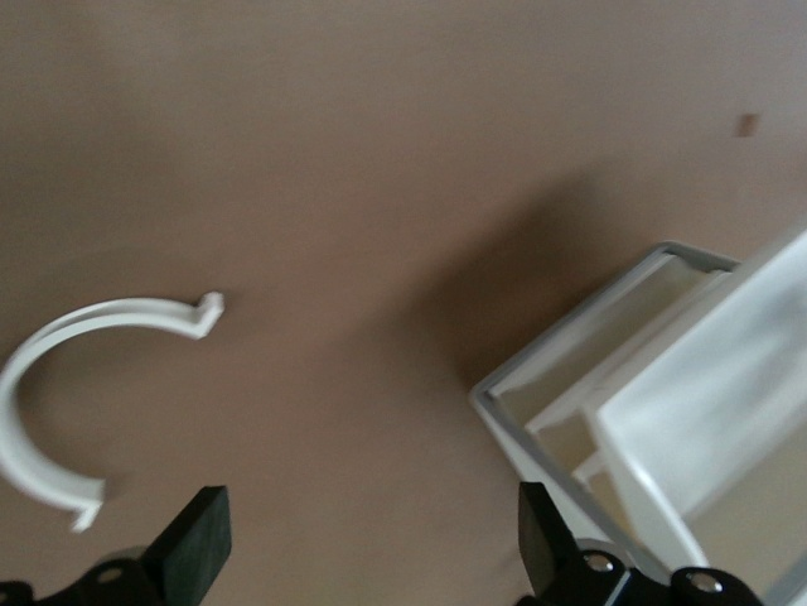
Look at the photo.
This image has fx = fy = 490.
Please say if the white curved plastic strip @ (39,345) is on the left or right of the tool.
left
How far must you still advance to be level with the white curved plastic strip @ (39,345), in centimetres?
14.2 cm
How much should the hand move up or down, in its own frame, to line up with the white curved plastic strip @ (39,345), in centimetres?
2.7 cm up
